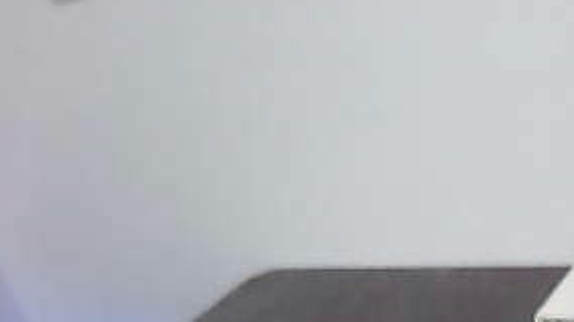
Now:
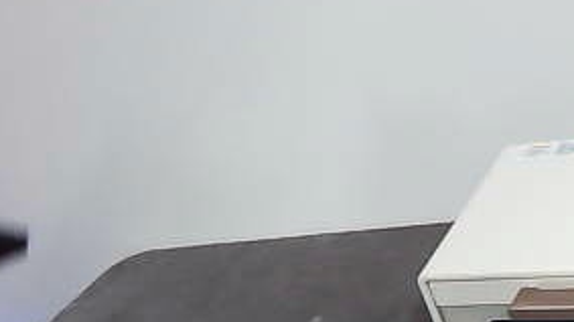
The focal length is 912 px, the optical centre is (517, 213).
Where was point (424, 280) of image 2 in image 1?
[541, 319]
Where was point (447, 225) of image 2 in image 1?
[565, 269]
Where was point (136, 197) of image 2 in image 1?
[273, 218]
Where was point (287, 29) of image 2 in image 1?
[426, 71]
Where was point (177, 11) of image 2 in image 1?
[328, 48]
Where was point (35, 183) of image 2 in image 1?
[184, 197]
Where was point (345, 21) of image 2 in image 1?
[482, 66]
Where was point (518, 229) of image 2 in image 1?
out of view
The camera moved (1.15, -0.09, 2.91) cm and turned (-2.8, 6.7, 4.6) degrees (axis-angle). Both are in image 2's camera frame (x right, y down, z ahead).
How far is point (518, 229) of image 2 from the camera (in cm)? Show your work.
In image 1: out of view, so can't triangulate
Depth by eye: about 70.1 cm
